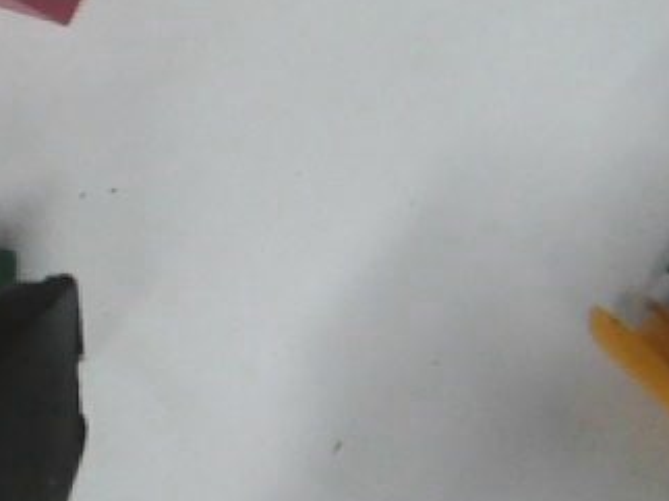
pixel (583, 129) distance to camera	0.203 m
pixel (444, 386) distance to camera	0.210 m
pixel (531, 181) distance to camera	0.206 m
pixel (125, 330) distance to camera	0.236 m
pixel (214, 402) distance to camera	0.227 m
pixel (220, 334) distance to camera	0.228 m
